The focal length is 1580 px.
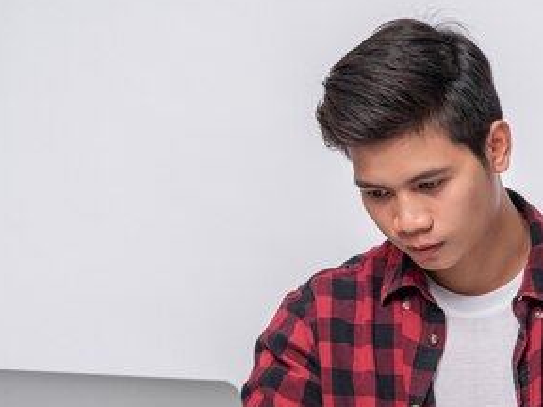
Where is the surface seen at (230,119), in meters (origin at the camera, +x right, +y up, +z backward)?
(-0.08, 0.16, -3.03)

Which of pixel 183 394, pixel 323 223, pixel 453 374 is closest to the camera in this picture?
pixel 183 394

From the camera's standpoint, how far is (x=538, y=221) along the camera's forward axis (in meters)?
2.14

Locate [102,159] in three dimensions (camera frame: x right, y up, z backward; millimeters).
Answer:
(-328, 86, -3101)

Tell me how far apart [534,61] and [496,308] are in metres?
0.86

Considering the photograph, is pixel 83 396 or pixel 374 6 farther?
pixel 374 6

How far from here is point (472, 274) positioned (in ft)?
6.98

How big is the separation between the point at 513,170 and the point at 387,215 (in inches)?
35.6

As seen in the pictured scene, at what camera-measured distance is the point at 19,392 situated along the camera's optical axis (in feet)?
4.68

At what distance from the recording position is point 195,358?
9.93 feet

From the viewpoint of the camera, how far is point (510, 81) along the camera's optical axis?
2.87m

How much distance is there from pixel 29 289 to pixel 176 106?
0.46m

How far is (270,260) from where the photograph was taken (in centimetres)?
298

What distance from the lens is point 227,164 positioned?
3.02 metres

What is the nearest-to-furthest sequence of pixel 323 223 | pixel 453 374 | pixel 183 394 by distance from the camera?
1. pixel 183 394
2. pixel 453 374
3. pixel 323 223

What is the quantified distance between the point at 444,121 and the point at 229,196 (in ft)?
3.48

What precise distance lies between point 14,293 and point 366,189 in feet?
4.27

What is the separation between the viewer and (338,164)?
116 inches

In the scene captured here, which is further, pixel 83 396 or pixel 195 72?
pixel 195 72

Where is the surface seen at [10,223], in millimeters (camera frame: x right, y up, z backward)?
(-514, -39, -3144)

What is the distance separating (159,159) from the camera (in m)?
3.07

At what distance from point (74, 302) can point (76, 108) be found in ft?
1.25

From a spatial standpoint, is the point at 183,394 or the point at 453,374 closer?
the point at 183,394
